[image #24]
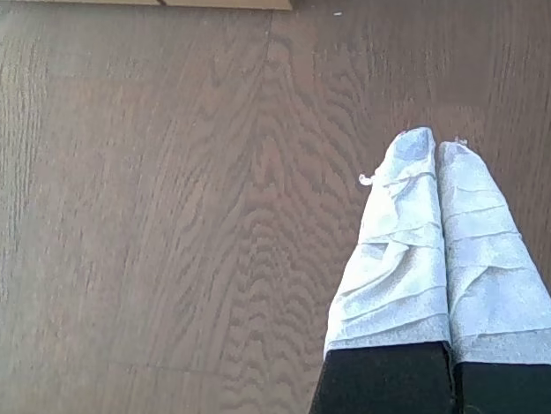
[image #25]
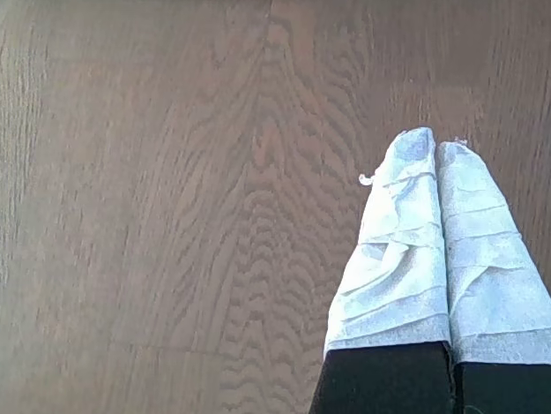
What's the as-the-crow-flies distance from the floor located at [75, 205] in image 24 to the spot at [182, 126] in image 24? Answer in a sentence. My estimate is 6.0 in.
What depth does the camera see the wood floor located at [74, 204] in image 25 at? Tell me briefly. About 28.1 in from the camera.
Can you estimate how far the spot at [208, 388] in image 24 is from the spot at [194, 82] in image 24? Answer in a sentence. My estimate is 13.8 in.
